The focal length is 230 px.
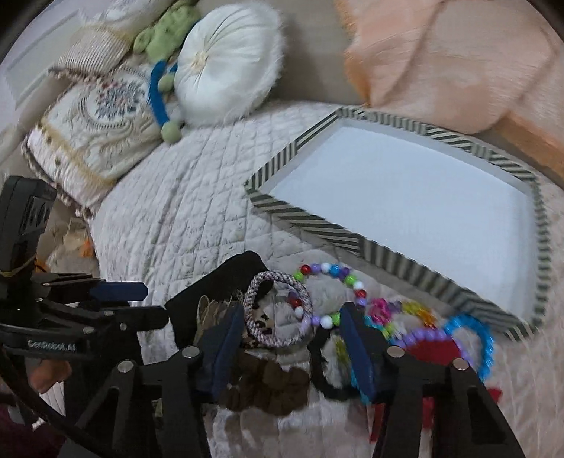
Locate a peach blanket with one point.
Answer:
[453, 52]

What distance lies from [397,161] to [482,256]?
160 mm

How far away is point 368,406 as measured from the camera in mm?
112

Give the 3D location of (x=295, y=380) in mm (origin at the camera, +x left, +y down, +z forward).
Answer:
(-8, 94, 121)

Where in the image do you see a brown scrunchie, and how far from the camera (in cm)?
[270, 386], 11.9 cm

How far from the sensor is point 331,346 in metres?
0.151

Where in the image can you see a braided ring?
(279, 309)

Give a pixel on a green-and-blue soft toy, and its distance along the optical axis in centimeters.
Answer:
[163, 78], 53.4 centimeters

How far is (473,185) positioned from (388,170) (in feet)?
0.378

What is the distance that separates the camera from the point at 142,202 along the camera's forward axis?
39.0cm

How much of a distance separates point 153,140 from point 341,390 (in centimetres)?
73.0

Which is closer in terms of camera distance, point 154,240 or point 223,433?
point 223,433

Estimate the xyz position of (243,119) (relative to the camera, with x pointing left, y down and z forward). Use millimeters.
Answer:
(91, -258, 489)

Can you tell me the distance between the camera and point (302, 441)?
0.353ft

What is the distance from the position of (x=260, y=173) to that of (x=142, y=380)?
0.781 feet

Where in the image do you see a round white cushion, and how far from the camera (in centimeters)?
[226,63], 40.2 centimeters

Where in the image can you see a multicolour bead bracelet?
(334, 279)

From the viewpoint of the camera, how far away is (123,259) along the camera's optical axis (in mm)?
302

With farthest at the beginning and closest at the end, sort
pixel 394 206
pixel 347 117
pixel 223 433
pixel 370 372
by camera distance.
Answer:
pixel 347 117 → pixel 394 206 → pixel 223 433 → pixel 370 372

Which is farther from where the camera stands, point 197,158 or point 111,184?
point 111,184

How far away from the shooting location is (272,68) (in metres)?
0.399

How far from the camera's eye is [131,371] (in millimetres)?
57

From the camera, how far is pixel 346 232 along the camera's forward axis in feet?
0.566
